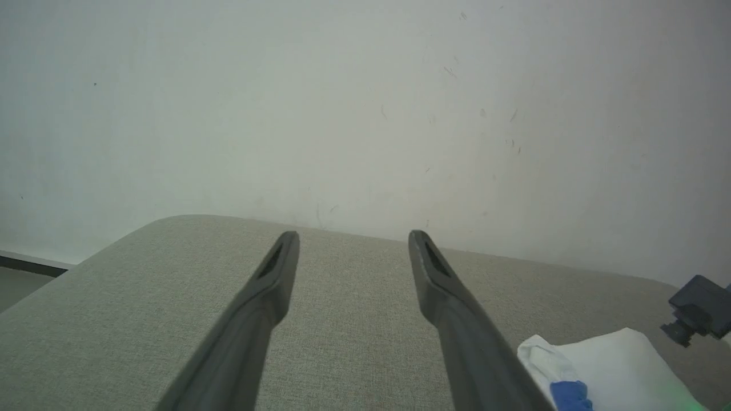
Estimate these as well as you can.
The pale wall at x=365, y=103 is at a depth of 22 inches.
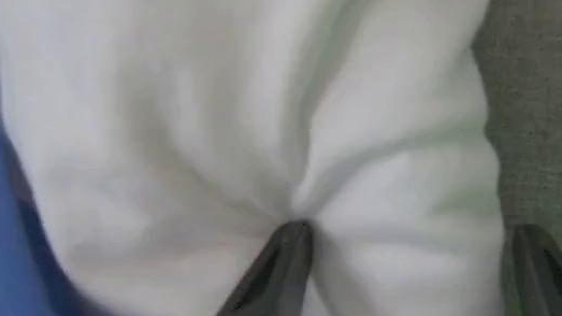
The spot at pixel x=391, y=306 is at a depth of 3 inches.
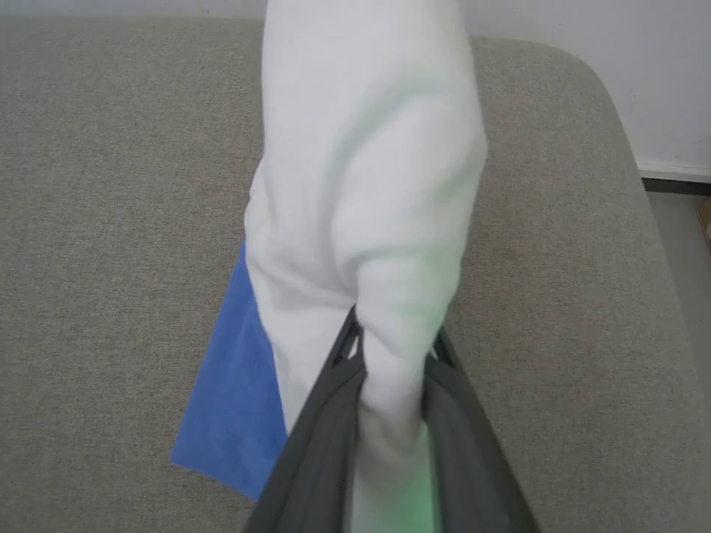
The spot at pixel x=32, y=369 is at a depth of 8 inches.
